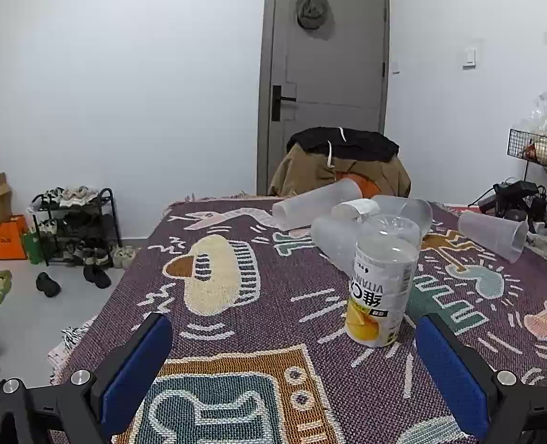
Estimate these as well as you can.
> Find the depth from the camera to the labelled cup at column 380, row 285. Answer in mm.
The depth is 243 mm.
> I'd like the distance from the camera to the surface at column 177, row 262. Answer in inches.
Looks like 16.8 in.
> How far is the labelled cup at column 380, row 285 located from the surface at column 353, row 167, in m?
It comes to 1.075 m.
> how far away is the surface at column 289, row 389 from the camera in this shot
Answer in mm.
223 mm, roughly.
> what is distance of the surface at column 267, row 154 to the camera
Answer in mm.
About 1849 mm.
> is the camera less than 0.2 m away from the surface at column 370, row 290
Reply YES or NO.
NO.
